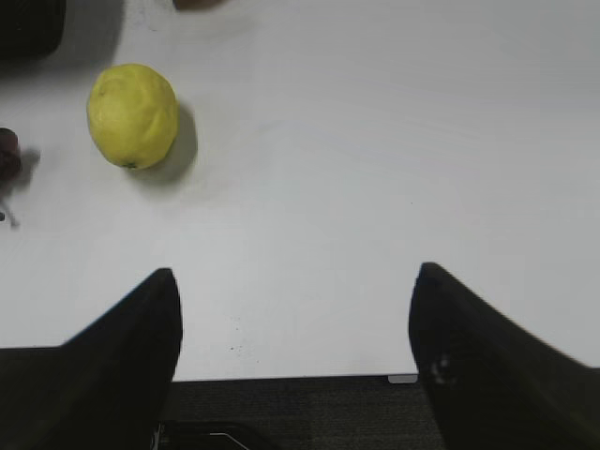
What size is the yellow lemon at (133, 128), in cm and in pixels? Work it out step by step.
Real size: about 7.7 cm
Opposite edges: (133, 64), (133, 169)
Size in pixels = 169 - 64 = 105 px
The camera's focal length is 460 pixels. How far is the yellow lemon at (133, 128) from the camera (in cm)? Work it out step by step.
Depth = focal length * real size / size in pixels = 460 * 7.7 / 105 = 33.7 cm
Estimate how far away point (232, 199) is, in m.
0.359
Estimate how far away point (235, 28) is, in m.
0.425
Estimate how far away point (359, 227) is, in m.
0.336
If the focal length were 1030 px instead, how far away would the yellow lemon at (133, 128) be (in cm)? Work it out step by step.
Depth = focal length * real size / size in pixels = 1030 * 7.7 / 105 = 75.5 cm
